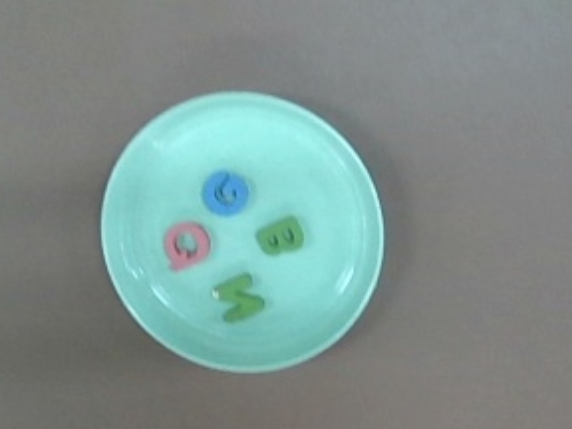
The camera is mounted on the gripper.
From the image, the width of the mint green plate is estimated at 19.9 cm.
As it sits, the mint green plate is 1.9 cm tall.
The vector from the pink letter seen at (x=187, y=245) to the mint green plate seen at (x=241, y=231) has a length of 4.1 cm.
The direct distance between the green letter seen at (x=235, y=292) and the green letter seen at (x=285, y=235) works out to 5.7 cm.
